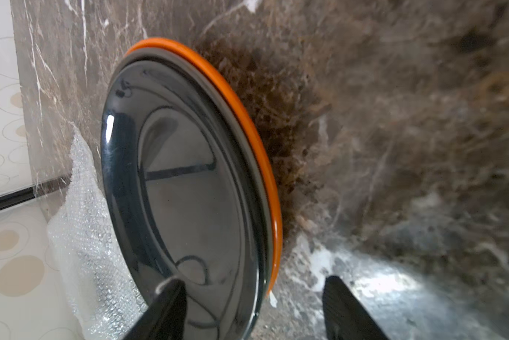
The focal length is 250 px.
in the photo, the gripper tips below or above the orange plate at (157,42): below
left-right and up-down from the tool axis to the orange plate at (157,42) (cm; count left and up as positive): (5, 8)
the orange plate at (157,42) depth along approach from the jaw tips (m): 0.06
